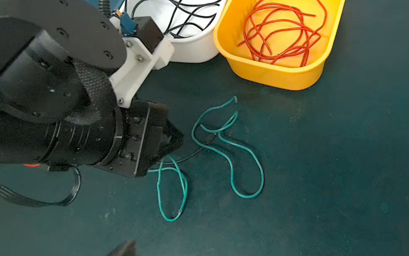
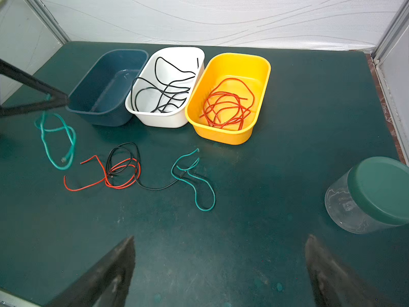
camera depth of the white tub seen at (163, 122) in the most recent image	0.42 m
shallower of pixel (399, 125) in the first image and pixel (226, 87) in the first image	pixel (399, 125) in the first image
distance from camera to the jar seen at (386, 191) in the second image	0.20 m
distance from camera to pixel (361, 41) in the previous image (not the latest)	0.37 m
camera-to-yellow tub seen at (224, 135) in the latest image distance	0.36 m
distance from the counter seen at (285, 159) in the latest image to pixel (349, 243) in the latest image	0.17 m
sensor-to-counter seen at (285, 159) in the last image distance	0.36 m
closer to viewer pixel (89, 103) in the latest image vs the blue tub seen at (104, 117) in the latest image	the blue tub seen at (104, 117) in the latest image
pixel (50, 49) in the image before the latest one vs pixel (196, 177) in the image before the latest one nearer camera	pixel (50, 49) in the image before the latest one
